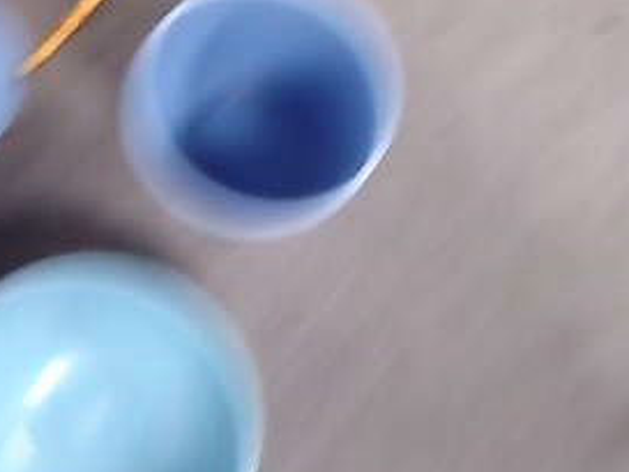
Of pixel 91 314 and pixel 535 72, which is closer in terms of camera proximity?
pixel 91 314

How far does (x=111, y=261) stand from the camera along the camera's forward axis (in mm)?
427

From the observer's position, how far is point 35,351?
39.9 cm

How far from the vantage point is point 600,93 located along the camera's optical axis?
45.2cm

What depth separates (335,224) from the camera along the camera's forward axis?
0.44 meters

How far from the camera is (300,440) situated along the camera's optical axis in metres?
0.42

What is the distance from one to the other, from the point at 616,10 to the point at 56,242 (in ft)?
0.86

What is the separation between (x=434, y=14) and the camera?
1.481ft

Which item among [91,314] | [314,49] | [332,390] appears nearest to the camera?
[314,49]

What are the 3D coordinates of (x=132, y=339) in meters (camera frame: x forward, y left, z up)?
(0.398, 0.069, -0.039)

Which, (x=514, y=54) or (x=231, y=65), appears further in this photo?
(x=514, y=54)

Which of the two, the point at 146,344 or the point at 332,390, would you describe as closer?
the point at 146,344

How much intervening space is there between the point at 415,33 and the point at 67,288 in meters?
0.19

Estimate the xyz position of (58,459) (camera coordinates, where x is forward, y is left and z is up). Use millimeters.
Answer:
(406, 98, -85)

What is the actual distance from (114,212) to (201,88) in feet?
0.26

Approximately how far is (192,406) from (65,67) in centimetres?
15.3

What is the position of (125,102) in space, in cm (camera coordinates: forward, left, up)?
(43.6, 8.0, 5.6)

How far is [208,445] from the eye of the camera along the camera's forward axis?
0.39m

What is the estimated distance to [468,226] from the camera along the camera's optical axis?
0.44 metres

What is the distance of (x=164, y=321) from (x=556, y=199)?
17.6 centimetres

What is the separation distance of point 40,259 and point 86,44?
0.09 metres

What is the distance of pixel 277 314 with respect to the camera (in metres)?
0.43

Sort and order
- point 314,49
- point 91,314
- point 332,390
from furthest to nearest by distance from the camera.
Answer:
point 332,390 → point 91,314 → point 314,49
